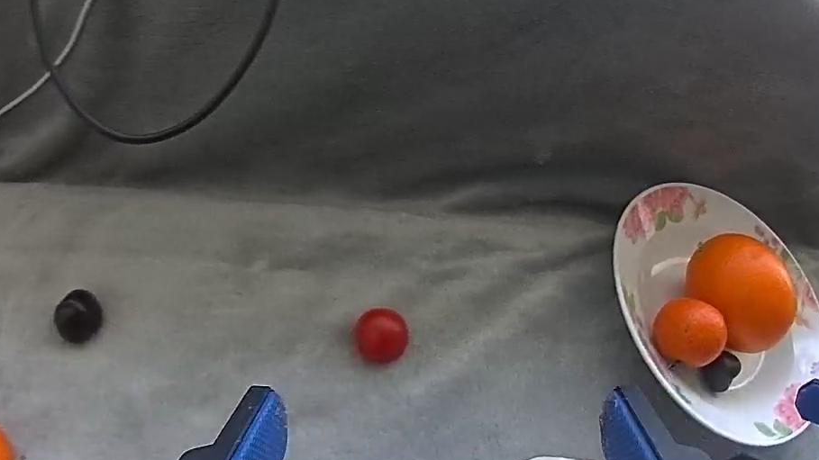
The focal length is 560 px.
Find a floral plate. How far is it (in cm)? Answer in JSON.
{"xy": [636, 228], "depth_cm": 31.8}
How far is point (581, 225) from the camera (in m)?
0.341
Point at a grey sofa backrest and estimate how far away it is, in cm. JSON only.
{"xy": [456, 12], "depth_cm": 23.8}
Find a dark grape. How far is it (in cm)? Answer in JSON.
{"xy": [77, 315], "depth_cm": 20.5}
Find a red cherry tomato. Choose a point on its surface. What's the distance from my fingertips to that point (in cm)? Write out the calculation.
Where the fingertips would meet: at (444, 392), depth ≈ 13.1 cm
Red cherry tomato: at (381, 336), depth ≈ 24.4 cm
Forward = object depth − fingertip depth = 24.4 − 13.1 = 11.3 cm
Right of the fingertips ≈ -2.8 cm
Down from the fingertips ≈ 0.4 cm
Distance = √(forward² + right² + down²) = √(11.3² + (-2.8)² + 0.4²) = 11.6 cm
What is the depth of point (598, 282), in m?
0.316
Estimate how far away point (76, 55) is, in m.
0.225
